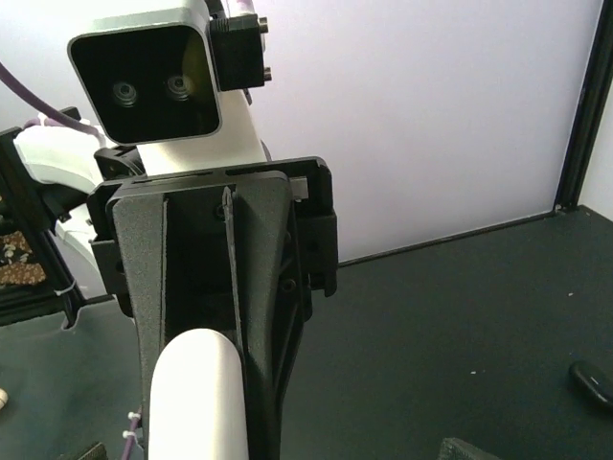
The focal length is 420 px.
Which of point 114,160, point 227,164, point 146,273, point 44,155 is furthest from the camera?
point 44,155

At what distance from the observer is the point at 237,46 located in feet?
0.430

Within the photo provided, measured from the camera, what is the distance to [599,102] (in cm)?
79.3

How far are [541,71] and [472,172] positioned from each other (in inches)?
7.96

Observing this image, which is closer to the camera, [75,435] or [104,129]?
[104,129]

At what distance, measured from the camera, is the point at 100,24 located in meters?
0.113

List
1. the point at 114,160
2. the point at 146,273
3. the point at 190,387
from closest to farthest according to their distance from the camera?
the point at 190,387
the point at 146,273
the point at 114,160

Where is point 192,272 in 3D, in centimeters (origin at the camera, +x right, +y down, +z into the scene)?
(-4.1, 1.5, 14.7)

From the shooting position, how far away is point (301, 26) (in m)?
0.620

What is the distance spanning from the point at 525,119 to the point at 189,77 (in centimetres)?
82.7

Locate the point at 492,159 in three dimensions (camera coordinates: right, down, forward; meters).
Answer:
(0.355, -0.136, 0.838)

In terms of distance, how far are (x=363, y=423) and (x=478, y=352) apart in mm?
195

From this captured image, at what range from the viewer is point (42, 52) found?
53.4 cm

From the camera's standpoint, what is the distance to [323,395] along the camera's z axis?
55.9cm

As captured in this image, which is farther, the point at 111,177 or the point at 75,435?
the point at 75,435

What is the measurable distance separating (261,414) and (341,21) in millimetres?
640

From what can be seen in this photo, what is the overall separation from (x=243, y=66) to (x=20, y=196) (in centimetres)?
64.5

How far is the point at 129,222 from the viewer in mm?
133

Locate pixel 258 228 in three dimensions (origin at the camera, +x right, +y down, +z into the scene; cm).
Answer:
(-1.6, 0.0, 13.2)

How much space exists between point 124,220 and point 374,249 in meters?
0.778

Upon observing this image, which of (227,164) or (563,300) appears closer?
(227,164)

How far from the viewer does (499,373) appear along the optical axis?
0.566 m

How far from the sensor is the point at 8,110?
0.559 meters
